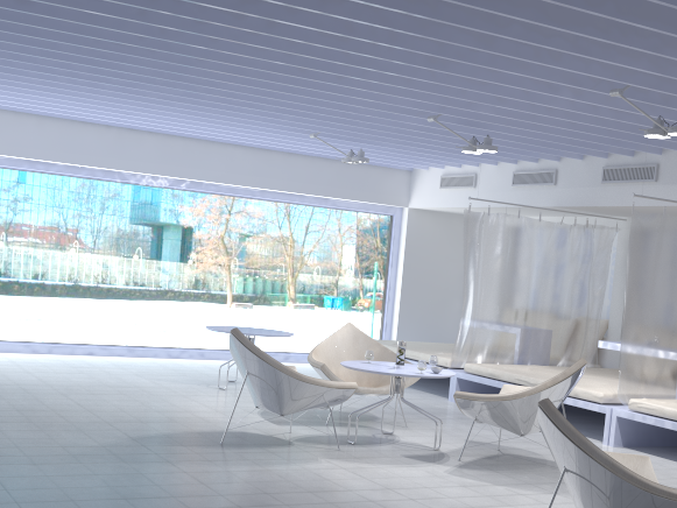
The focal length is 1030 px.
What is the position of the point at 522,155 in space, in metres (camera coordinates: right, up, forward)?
(1.81, 0.97, 10.19)

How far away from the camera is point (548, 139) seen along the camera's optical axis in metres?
8.97

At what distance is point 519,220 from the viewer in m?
10.2

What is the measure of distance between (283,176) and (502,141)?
3.28 m

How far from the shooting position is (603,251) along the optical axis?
10.7m

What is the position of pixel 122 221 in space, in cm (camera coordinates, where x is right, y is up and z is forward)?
(-266, 39, 1303)

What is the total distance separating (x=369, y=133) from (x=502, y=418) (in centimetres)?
388

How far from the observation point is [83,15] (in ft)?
19.9

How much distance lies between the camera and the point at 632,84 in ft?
20.2

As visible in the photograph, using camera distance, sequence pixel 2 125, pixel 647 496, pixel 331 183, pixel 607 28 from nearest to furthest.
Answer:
pixel 647 496, pixel 607 28, pixel 2 125, pixel 331 183

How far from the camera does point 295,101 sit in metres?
8.23

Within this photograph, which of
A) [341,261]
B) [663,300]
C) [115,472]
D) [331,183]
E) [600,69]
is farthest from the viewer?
[341,261]

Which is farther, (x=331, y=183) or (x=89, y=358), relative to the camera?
(x=331, y=183)

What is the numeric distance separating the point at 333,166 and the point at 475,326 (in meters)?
3.25

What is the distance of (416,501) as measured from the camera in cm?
545

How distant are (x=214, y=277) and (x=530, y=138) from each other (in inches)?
232

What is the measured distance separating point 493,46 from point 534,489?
2.57 metres

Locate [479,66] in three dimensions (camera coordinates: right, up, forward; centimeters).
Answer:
(88, 116, 649)

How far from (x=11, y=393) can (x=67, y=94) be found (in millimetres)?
2666

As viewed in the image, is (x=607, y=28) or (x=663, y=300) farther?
(x=663, y=300)

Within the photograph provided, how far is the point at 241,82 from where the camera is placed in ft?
25.1

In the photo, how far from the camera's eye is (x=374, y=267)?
1472cm
